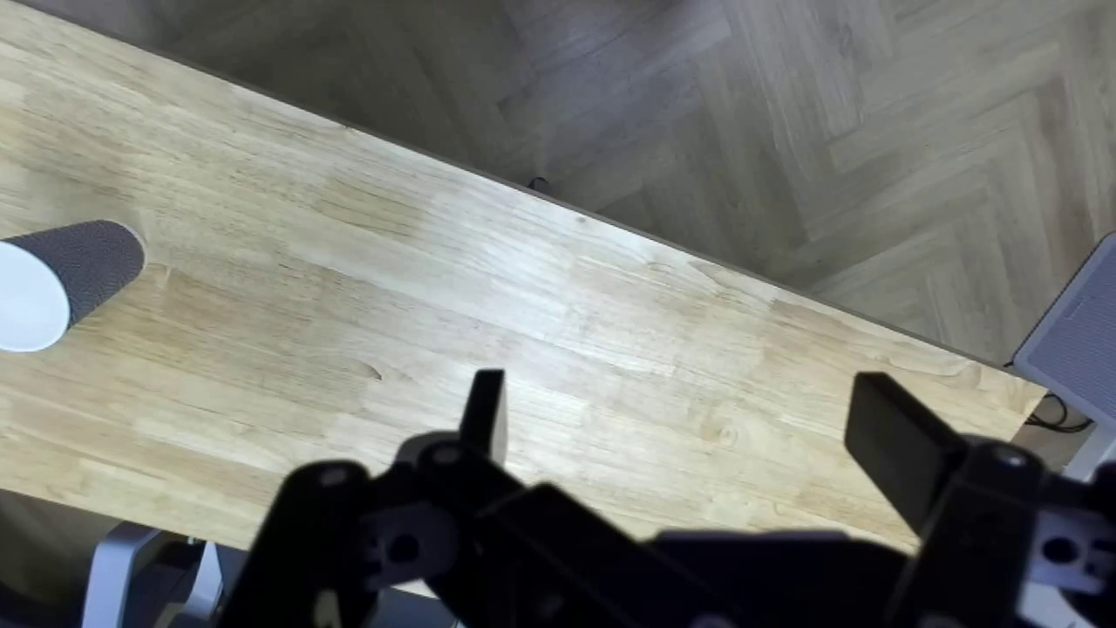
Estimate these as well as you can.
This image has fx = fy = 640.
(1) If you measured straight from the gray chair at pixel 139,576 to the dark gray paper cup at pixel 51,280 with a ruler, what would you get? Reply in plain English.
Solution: Around 96.5 cm, point to point.
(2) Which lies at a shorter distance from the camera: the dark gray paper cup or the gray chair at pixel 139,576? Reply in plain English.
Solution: It looks like the dark gray paper cup is nearer.
